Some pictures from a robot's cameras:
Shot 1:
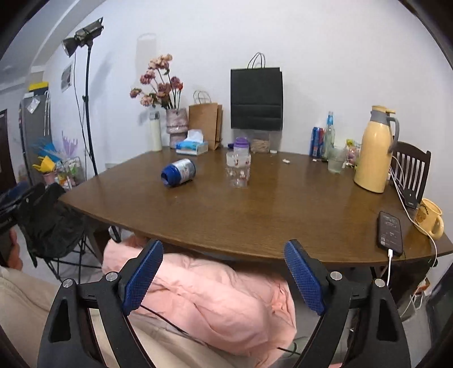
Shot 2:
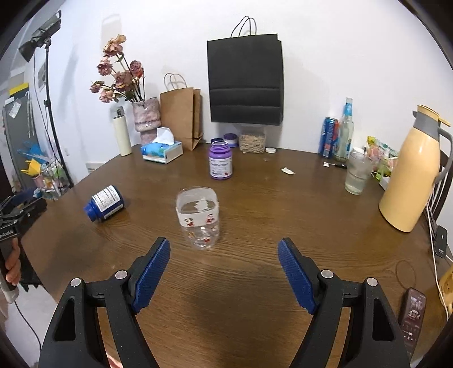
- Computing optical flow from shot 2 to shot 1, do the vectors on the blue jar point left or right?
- right
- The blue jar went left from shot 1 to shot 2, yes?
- yes
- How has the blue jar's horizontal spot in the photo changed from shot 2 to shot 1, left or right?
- right
